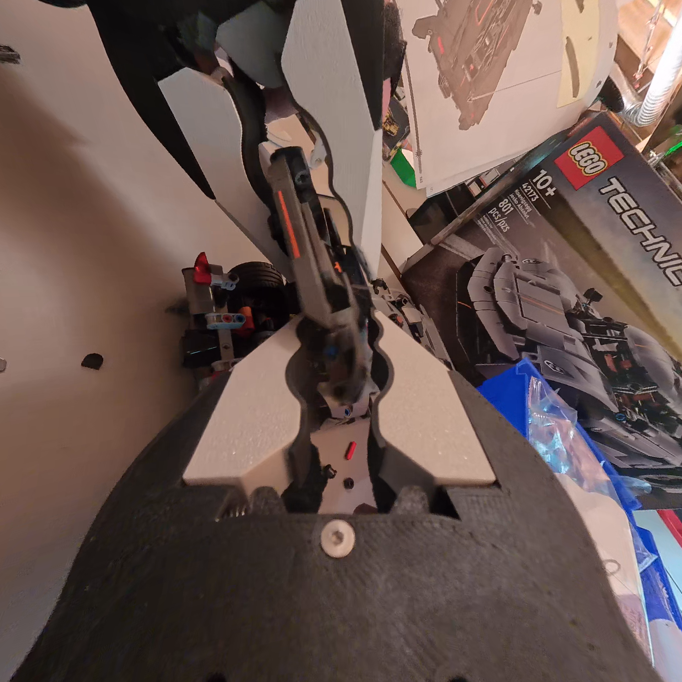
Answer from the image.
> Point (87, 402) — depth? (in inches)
Point (87, 402) lies at roughly 5.8 in from the camera.
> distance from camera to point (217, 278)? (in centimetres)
Point (217, 278) is at a depth of 16.8 cm.
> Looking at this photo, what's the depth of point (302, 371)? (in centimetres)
Point (302, 371) lies at roughly 10.4 cm from the camera.
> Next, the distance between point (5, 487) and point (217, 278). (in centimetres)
The direct distance between point (5, 487) and point (217, 278) works out to 12.7 cm.
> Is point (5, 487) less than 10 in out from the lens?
Yes
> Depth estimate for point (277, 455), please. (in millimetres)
Measured from the camera, point (277, 455) is 67 mm away.
